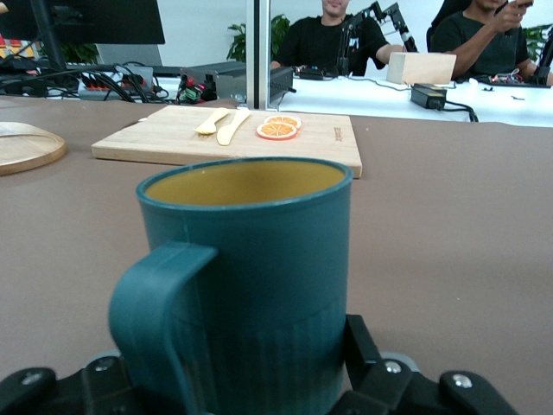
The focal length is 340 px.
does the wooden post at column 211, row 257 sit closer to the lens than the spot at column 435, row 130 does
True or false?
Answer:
not in the image
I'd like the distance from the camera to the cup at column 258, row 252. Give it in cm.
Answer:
9.7
